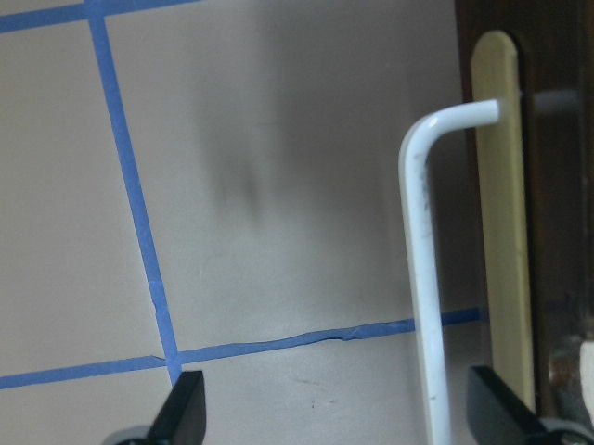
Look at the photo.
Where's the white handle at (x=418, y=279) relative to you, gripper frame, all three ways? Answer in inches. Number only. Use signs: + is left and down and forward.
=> (-1.1, -1.6, -0.3)
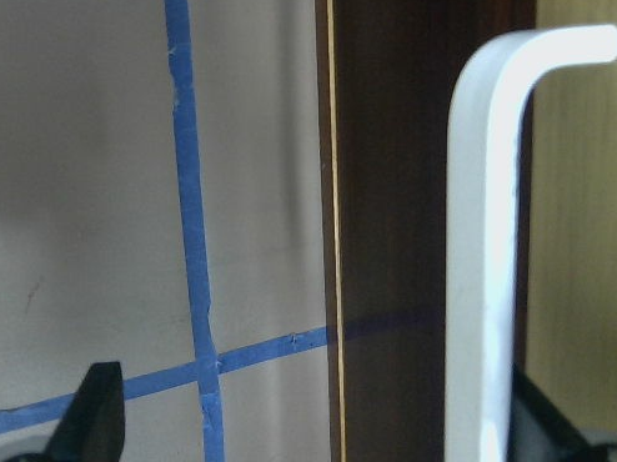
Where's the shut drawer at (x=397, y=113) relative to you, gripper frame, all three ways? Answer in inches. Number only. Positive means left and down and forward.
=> (-1.6, -2.8, 2.4)
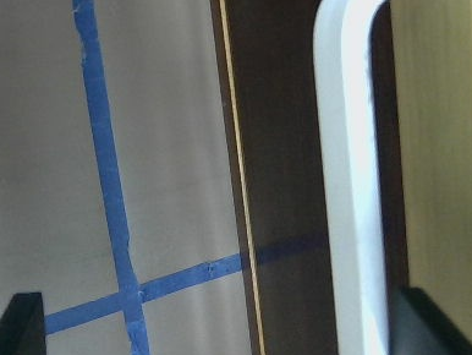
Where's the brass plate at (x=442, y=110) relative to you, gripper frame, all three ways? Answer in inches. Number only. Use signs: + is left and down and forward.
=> (-2.2, -2.2, -0.4)
